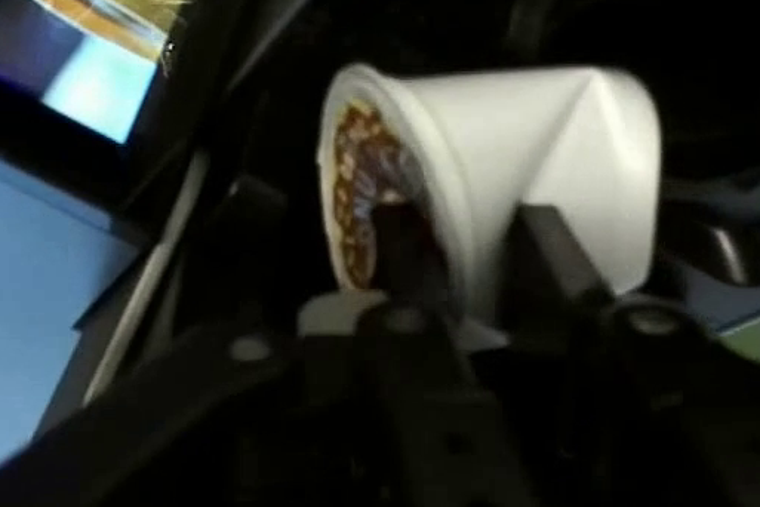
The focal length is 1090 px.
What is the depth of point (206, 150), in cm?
21.0
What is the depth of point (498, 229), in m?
0.161
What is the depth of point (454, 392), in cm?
10.6
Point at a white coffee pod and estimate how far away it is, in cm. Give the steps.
Location: (471, 146)
Endpoints: (487, 320), (490, 73)
Span in the image = √((490 − 487)² + (320 − 73)²) = 247 px
Real span ≈ 3.9 cm
Distance from the camera = focal length × real span / span in the image = 1090 × 3.9 / 247 = 17.2 cm
